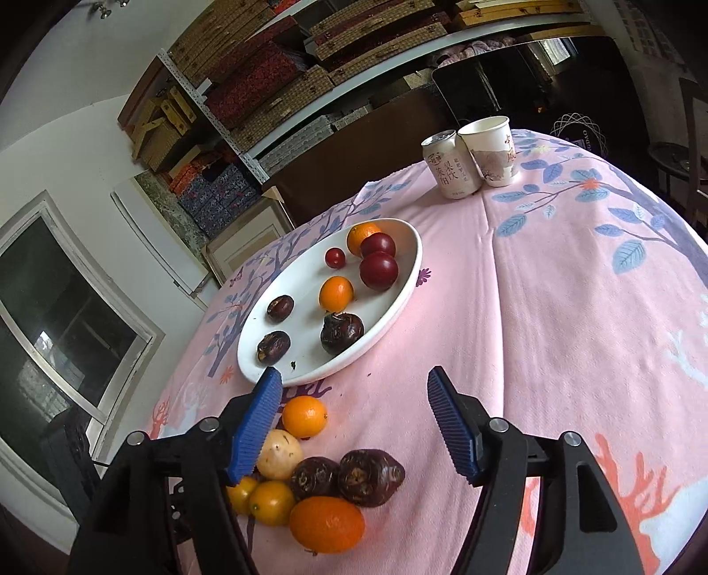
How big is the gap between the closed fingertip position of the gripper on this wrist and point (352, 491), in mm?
78

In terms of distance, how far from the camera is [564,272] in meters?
0.17

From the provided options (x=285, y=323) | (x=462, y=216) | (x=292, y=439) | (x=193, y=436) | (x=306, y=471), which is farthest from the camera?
(x=285, y=323)

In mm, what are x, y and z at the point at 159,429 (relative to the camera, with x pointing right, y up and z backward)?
(-356, -232, -360)

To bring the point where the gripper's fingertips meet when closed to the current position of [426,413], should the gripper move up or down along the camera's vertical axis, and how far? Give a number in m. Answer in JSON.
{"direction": "down", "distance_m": 0.039}

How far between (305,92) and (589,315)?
1.20m

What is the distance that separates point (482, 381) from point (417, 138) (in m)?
1.05

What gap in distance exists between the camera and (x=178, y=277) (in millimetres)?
1316

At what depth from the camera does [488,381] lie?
0.16m

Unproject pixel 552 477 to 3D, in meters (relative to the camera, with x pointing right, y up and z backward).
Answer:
(0.060, -0.053, -0.053)

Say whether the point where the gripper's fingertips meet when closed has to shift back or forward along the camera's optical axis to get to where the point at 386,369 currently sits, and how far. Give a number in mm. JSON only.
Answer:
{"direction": "forward", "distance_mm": 89}

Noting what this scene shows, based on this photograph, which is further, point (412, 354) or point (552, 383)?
point (412, 354)

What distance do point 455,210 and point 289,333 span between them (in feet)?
0.87

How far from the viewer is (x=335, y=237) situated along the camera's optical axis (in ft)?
1.31

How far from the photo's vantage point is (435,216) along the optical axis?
34.6cm

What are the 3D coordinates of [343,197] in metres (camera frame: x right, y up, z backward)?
(-0.057, 0.465, -1.151)

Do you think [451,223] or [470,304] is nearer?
[470,304]

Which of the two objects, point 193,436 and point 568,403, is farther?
point 568,403

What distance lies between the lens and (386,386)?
207mm

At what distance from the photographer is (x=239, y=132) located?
100.3cm

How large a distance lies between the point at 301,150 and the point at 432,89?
64.0 centimetres

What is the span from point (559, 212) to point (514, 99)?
3.116ft

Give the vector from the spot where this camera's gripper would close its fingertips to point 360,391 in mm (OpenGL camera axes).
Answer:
(3, -38, -88)

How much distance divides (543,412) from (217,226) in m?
1.73

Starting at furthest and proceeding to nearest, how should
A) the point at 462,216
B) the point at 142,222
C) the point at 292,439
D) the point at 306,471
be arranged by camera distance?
the point at 142,222 → the point at 462,216 → the point at 292,439 → the point at 306,471

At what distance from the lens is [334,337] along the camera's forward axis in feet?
0.77

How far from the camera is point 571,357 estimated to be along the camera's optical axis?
0.418 feet
